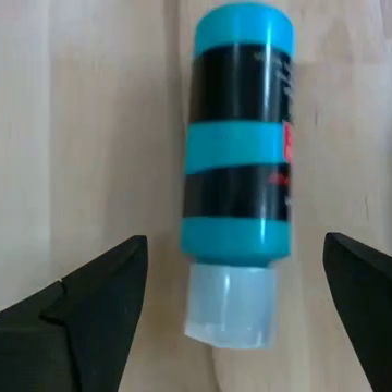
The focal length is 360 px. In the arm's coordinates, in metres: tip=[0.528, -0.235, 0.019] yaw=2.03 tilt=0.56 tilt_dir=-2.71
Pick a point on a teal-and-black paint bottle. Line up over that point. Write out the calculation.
Teal-and-black paint bottle: pixel (238, 164)
Going straight down, the gripper lands at: (244, 256)
Offset right in the picture ~ -0.003 m
Offset up in the picture ~ 0.024 m
Picture right, in the arm's axes = (cos(yaw), sin(yaw)) = (cos(2.03), sin(2.03)) = (-0.443, 0.896)
Picture up, in the arm's axes = (-sin(yaw), cos(yaw)) = (-0.896, -0.443)
Move = offset right * picture right + offset up * picture up = -0.003 * (-0.443, 0.896) + 0.024 * (-0.896, -0.443) = (-0.020, -0.013) m
Goal = tip + move = (0.528, -0.235) + (-0.020, -0.013) = (0.508, -0.248) m
Length of the move = sqrt((-0.020)**2 + (-0.013)**2) = 0.024 m
Lined up to begin with (within 0.02 m)? 0.024 >= 0.02, so no
